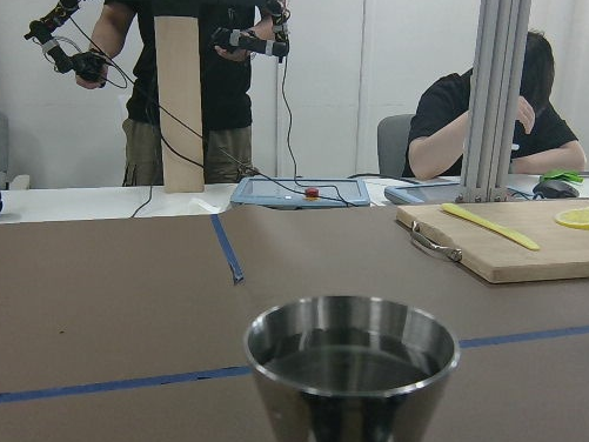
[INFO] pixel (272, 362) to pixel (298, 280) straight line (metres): 0.34
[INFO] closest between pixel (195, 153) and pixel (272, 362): pixel (272, 362)
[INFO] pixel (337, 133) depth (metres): 2.76
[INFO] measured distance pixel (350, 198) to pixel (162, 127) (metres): 0.47
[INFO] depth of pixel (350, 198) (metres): 1.16
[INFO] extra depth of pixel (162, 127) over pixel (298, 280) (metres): 0.76
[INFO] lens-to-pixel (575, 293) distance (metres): 0.49
